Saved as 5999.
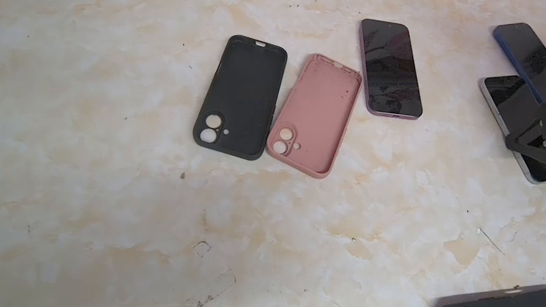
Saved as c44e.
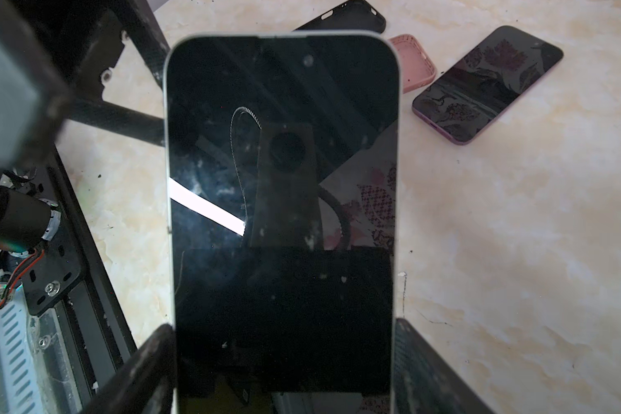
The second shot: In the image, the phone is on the right.
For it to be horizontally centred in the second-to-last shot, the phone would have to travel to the left.
